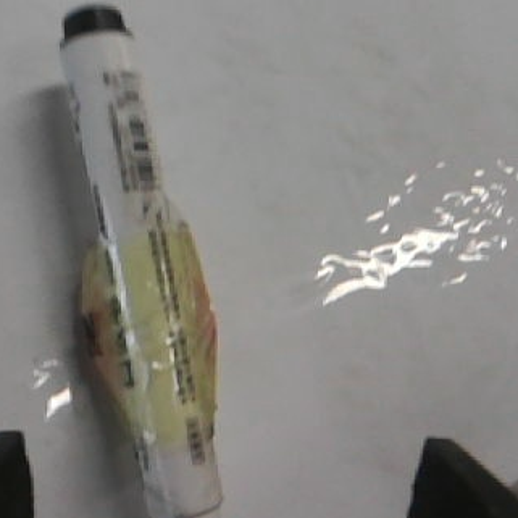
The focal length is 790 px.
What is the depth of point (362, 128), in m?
0.211
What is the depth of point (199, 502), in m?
0.157
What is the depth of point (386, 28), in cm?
21.9
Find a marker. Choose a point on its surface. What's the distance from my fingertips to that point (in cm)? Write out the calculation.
Where the fingertips would meet: pixel (221, 490), depth ≈ 11.6 cm
Marker: pixel (141, 315), depth ≈ 15.1 cm
Ahead = object depth - fingertip depth = 15.1 - 11.6 = 3.5 cm
Right of the fingertips ≈ -1.5 cm
Down from the fingertips ≈ -2.3 cm
Straight-line distance = sqrt(ahead^2 + right^2 + down^2) = sqrt(3.5^2 + (-1.5)^2 + (-2.3)^2) = 4.4 cm
